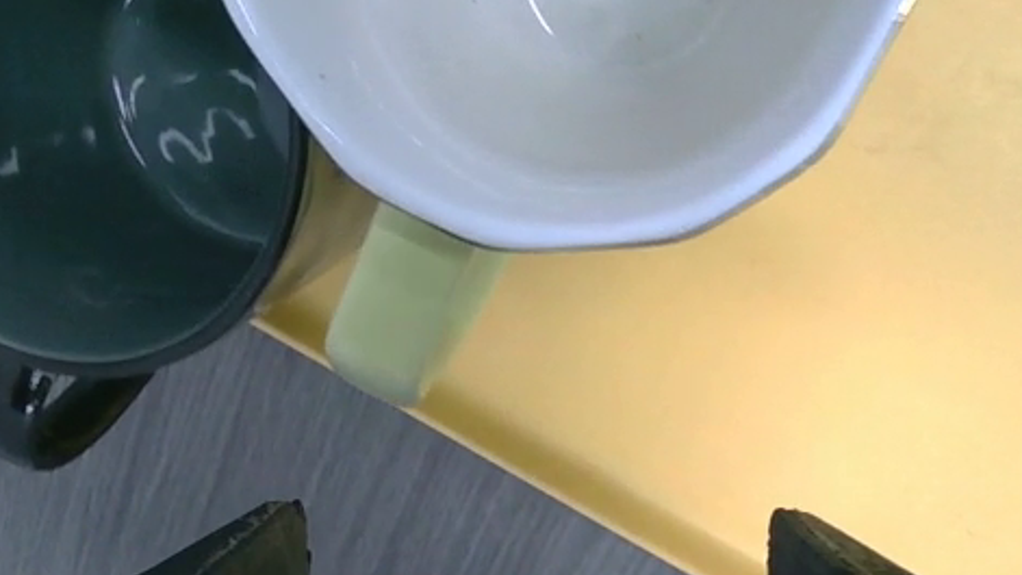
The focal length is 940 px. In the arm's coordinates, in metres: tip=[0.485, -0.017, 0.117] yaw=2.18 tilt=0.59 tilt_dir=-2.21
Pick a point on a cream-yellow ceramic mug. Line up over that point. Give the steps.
Cream-yellow ceramic mug: at (584, 37)
Where the gripper would land: (615, 370)
Offset right in the image ≈ -0.007 m
Offset up in the image ≈ 0.078 m
Image right, in the arm's axes = (cos(yaw), sin(yaw)) = (cos(2.18), sin(2.18)) = (-0.572, 0.820)
Image up, in the arm's axes = (-sin(yaw), cos(yaw)) = (-0.820, -0.572)
Move = offset right × image right + offset up × image up = -0.007 × (-0.572, 0.820) + 0.078 × (-0.820, -0.572) = (-0.060, -0.050) m
Target = tip + move = (0.485, -0.017) + (-0.060, -0.050) = (0.425, -0.067) m
Distance to move = √((-0.060)² + (-0.050)²) = 0.078 m
Lined up already (within 0.02 m)? 0.078 ≥ 0.02, so no
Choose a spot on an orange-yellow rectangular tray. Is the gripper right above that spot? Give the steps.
Orange-yellow rectangular tray: at (892, 385)
Where the gripper would land: (615, 370)
Offset right in the image ≈ 0.067 m
Offset up in the image ≈ 0.000 m
Image right, in the arm's axes = (cos(yaw), sin(yaw)) = (cos(2.18), sin(2.18)) = (-0.572, 0.820)
Image up, in the arm's axes = (-sin(yaw), cos(yaw)) = (-0.820, -0.572)
Move = offset right × image right + offset up × image up = 0.067 × (-0.572, 0.820) + 0.000 × (-0.820, -0.572) = (-0.038, 0.055) m
Target = tip + move = (0.485, -0.017) + (-0.038, 0.055) = (0.447, 0.038) m
Distance to move = √((-0.038)² + 0.055²) = 0.067 m
Lined up (within 0.02 m)? 0.067 ≥ 0.02, so no
